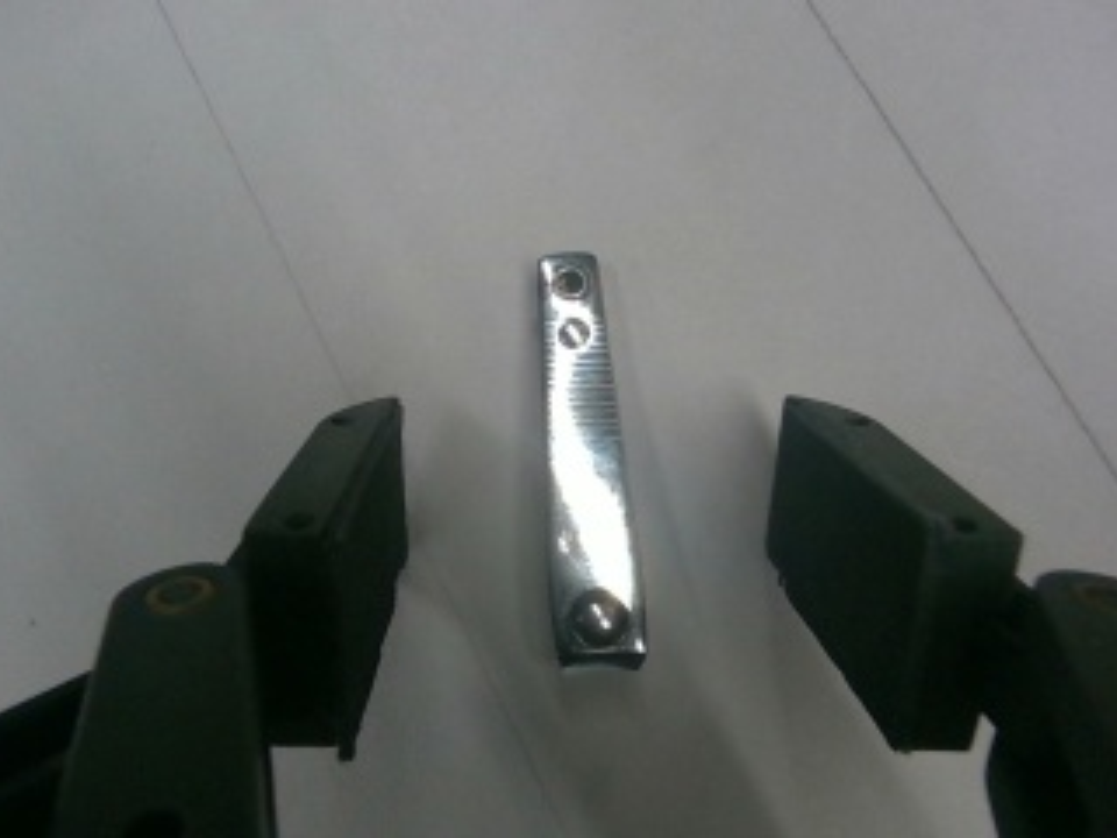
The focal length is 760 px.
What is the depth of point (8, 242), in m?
0.118
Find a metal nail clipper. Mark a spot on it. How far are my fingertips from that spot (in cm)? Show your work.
Where the fingertips would meet: at (582, 462), depth ≈ 11.2 cm
Metal nail clipper: at (588, 462), depth ≈ 10.2 cm
Forward = object depth - fingertip depth = 10.2 - 11.2 = -1.0 cm
Right of the fingertips ≈ 0.0 cm
Down from the fingertips ≈ -0.1 cm
Distance = sqrt(forward^2 + right^2 + down^2) = sqrt((-1.0)^2 + 0.0^2 + (-0.1)^2) = 1.0 cm
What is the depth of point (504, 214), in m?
0.117
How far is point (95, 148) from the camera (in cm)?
12.0
